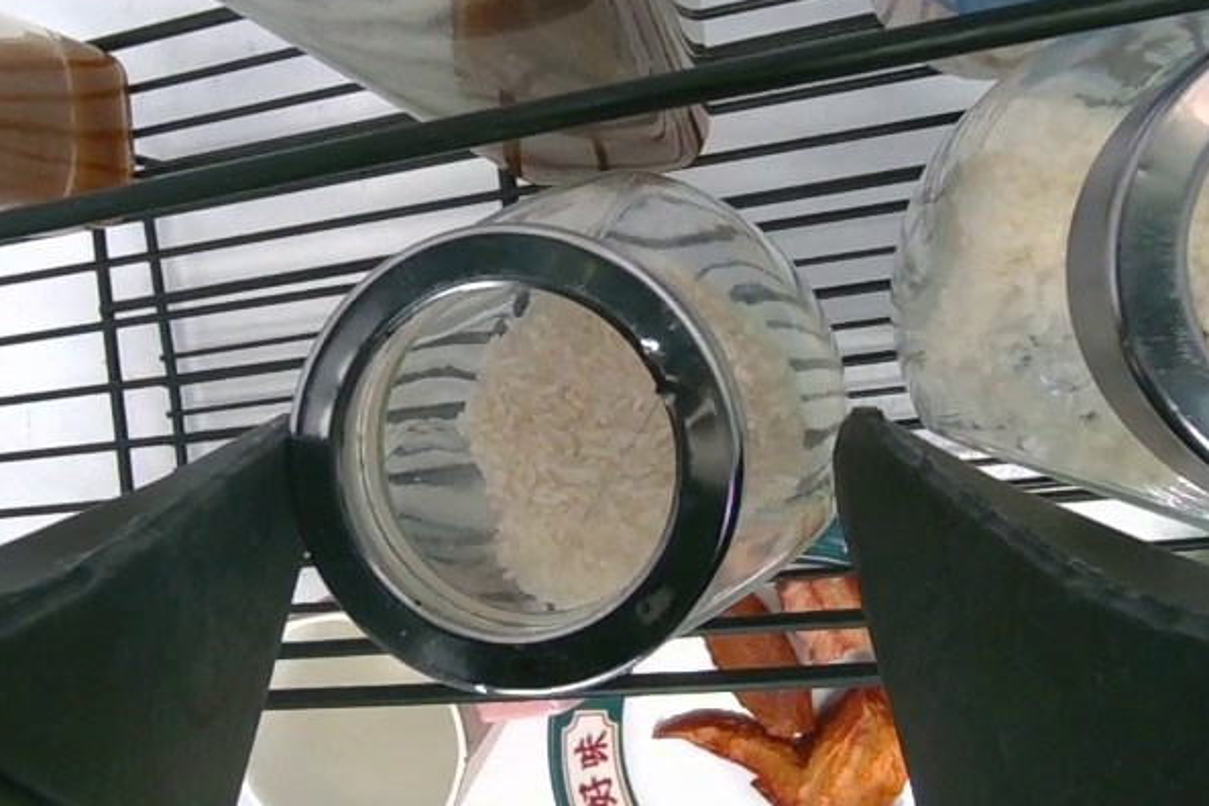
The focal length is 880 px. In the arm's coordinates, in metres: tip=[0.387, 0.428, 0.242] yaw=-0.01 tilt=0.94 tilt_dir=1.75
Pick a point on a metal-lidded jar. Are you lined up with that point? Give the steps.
Metal-lidded jar: at (568, 414)
Going straight down, the gripper lands at: (577, 430)
Offset right in the image ≈ 0.003 m
Offset up in the image ≈ 0.004 m
Image right, in the arm's axes = (cos(yaw), sin(yaw)) = (cos(-0.01), sin(-0.01)) = (1.000, -0.010)
Image up, in the arm's axes = (-sin(yaw), cos(yaw)) = (0.010, 1.000)
Move = offset right * image right + offset up * image up = 0.003 * (1.000, -0.010) + 0.004 * (0.010, 1.000) = (0.003, 0.004) m
Target = tip + move = (0.387, 0.428) + (0.003, 0.004) = (0.390, 0.432) m
Length of the move = sqrt(0.003^2 + 0.004^2) = 0.005 m
Lined up (within 0.02 m)? 0.005 < 0.02, so yes
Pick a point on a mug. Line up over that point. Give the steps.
Mug: at (322, 754)
Going straight down, the gripper lands at: (577, 430)
Offset right in the image ≈ -0.121 m
Offset up in the image ≈ -0.121 m
Image right, in the arm's axes = (cos(yaw), sin(yaw)) = (cos(-0.01), sin(-0.01)) = (1.000, -0.010)
Image up, in the arm's axes = (-sin(yaw), cos(yaw)) = (0.010, 1.000)
Move = offset right * image right + offset up * image up = -0.121 * (1.000, -0.010) + (-0.121) * (0.010, 1.000) = (-0.122, -0.120) m
Target = tip + move = (0.387, 0.428) + (-0.122, -0.120) = (0.265, 0.308) m
Length of the move = sqrt((-0.122)^2 + (-0.120)^2) = 0.171 m
Lined up before the move (within 0.02 m)? 0.171 >= 0.02, so no
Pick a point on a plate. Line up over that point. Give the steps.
Plate: at (617, 766)
Going straight down, the gripper lands at: (577, 430)
Offset right in the image ≈ -0.038 m (measured parallel to the ground, though from here the point appears right of the landing spot)
Offset up in the image ≈ -0.157 m
Image right, in the arm's axes = (cos(yaw), sin(yaw)) = (cos(-0.01), sin(-0.01)) = (1.000, -0.010)
Image up, in the arm's axes = (-sin(yaw), cos(yaw)) = (0.010, 1.000)
Move = offset right * image right + offset up * image up = -0.038 * (1.000, -0.010) + (-0.157) * (0.010, 1.000) = (-0.040, -0.157) m
Target = tip + move = (0.387, 0.428) + (-0.040, -0.157) = (0.347, 0.271) m
Length of the move = sqrt((-0.040)^2 + (-0.157)^2) = 0.162 m
Lined up before the move (within 0.02 m)? 0.162 >= 0.02, so no
